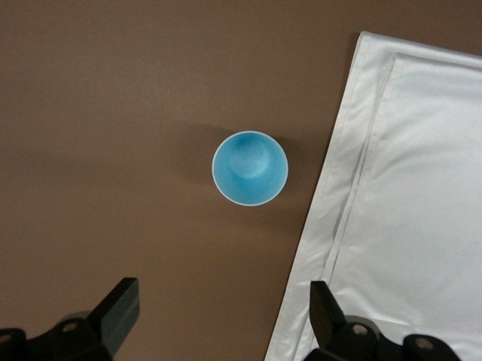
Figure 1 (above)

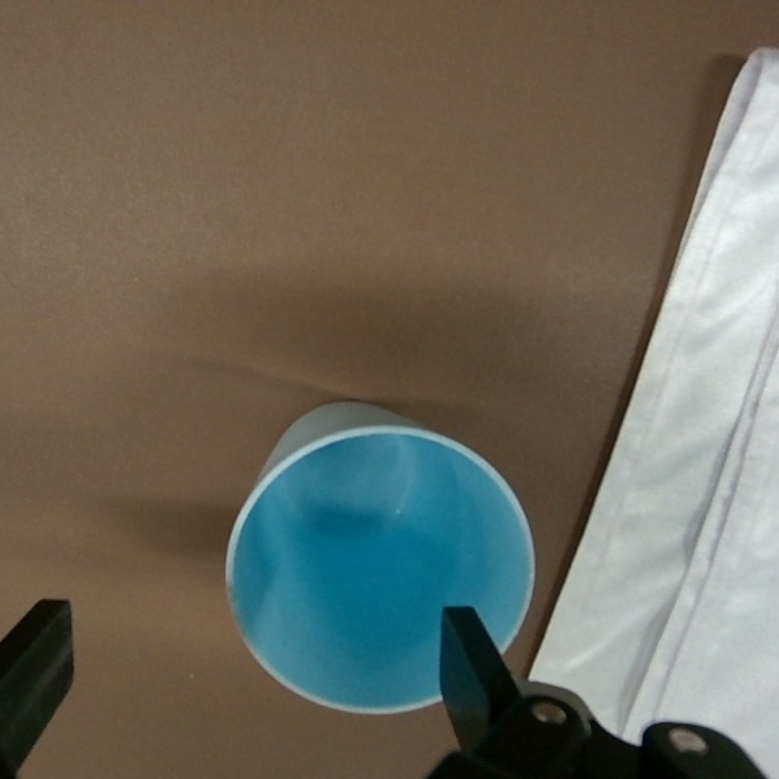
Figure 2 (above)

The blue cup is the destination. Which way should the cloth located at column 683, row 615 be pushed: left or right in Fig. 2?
left
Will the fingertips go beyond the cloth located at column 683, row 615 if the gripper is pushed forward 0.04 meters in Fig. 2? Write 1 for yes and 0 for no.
0
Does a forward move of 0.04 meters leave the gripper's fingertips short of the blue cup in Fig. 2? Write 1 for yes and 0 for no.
1
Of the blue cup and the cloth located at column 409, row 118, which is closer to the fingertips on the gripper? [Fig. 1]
blue cup
